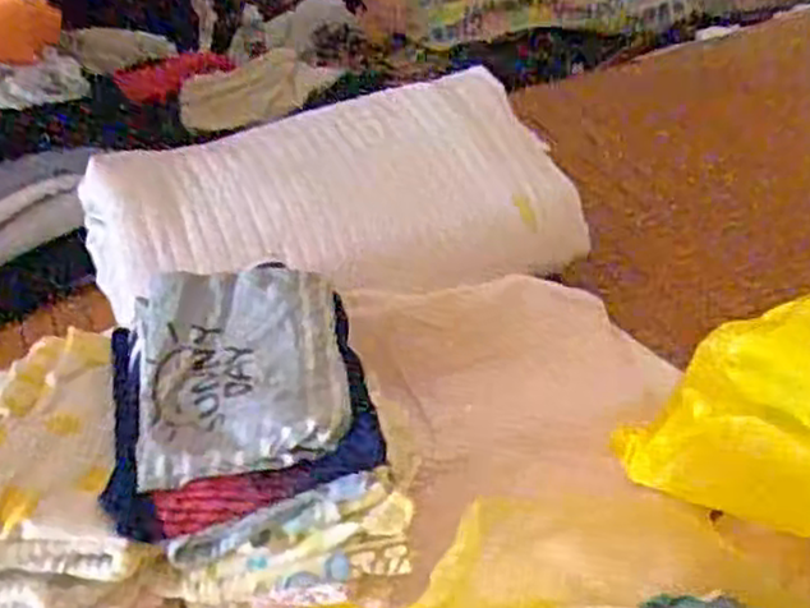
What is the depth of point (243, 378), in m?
0.567
